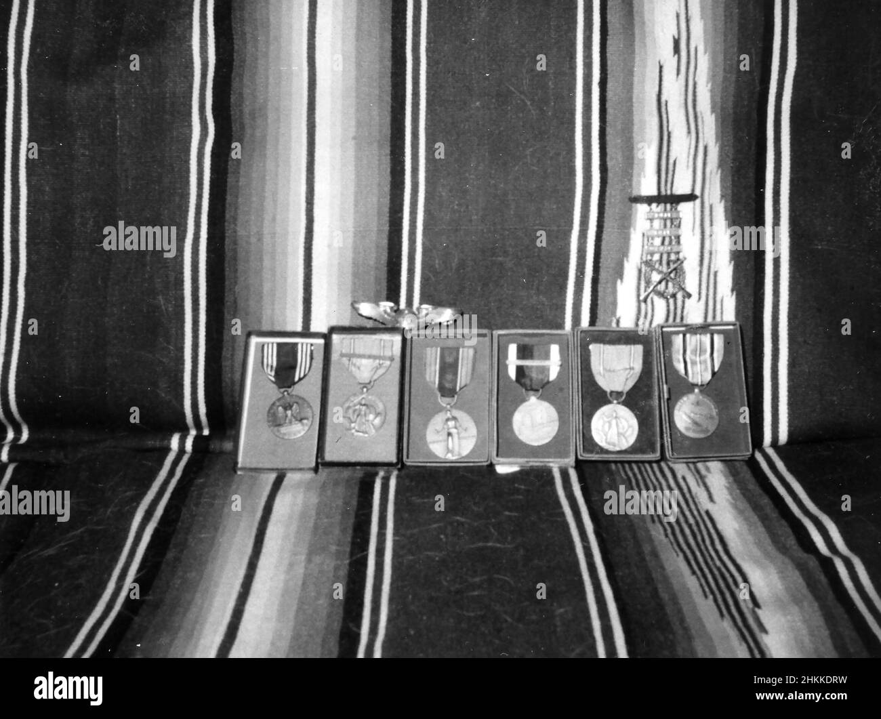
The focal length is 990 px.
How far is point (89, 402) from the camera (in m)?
0.68
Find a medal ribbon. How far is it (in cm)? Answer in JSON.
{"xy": [616, 366], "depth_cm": 66.5}
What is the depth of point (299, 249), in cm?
68.7
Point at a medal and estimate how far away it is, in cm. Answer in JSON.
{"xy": [448, 387], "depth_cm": 66.4}
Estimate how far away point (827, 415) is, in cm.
66.8
